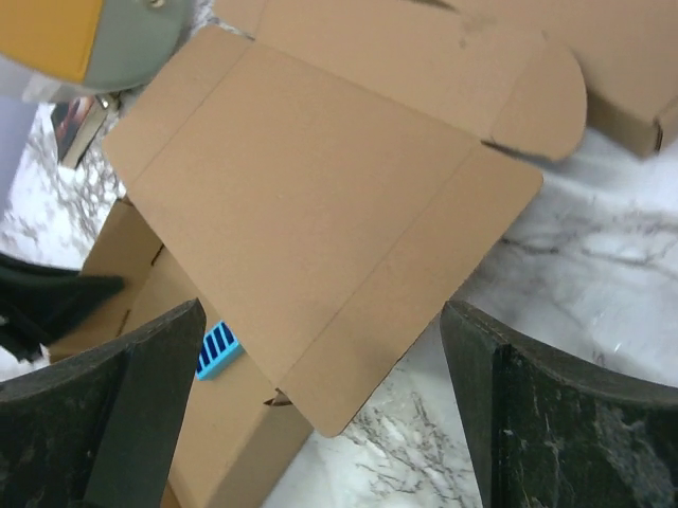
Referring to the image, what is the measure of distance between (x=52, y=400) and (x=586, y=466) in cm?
8.7

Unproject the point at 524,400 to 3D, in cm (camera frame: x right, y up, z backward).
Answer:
(3.7, -2.9, -8.4)

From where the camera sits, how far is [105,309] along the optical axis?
16.58 inches

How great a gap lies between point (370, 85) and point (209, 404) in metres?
0.289

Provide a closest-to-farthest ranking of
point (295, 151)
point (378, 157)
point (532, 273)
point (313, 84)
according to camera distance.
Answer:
point (532, 273) → point (378, 157) → point (295, 151) → point (313, 84)

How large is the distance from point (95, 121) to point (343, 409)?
1.812 ft

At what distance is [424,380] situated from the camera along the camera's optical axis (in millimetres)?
255

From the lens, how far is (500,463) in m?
0.097

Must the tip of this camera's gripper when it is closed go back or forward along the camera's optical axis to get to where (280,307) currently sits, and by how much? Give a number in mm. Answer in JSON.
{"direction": "forward", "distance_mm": 92}

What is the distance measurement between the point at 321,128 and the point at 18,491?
25.3 cm

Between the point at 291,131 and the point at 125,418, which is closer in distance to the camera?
the point at 125,418

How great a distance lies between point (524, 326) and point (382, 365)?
3.45 inches

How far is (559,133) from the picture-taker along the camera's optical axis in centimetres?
19.4

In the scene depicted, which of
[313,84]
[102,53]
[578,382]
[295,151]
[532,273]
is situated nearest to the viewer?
[578,382]

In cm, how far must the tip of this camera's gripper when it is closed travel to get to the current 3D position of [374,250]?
8.3

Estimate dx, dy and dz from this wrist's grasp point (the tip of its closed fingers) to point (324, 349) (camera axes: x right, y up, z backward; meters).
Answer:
(-0.002, -0.030, -0.067)

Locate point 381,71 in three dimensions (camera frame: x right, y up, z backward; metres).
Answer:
(0.027, 0.124, -0.279)

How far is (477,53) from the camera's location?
235 mm

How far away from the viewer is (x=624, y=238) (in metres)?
0.208

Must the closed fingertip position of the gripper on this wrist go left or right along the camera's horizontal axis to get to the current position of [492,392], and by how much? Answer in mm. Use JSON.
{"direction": "right", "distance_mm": 44}

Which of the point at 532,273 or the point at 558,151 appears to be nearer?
the point at 558,151

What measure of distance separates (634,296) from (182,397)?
0.208 metres

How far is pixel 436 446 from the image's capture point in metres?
0.245

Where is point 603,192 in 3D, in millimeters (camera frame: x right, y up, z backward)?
(138, 33, -217)

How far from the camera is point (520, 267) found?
0.768ft

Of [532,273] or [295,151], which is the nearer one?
[532,273]

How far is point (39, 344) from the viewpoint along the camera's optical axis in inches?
14.85
